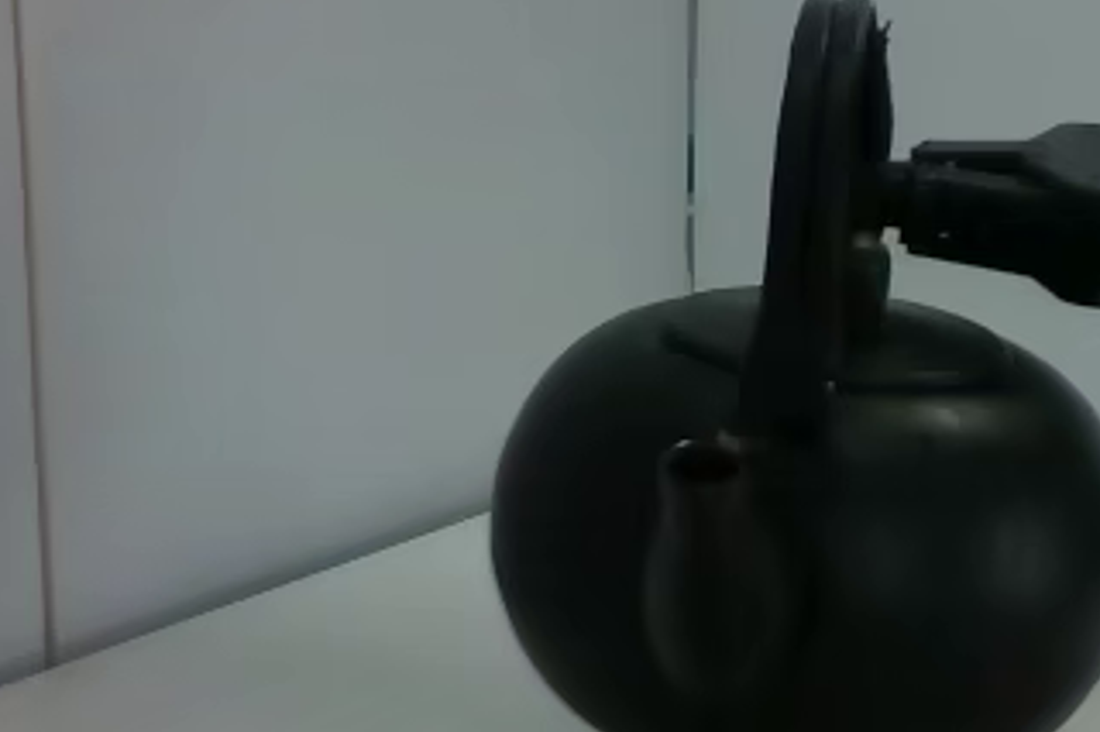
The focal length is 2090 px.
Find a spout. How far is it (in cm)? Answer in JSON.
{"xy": [720, 579], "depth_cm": 36.4}
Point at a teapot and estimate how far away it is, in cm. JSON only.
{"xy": [812, 530], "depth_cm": 36.3}
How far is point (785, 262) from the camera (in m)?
0.36
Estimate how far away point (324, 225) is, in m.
0.73
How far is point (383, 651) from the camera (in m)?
0.65
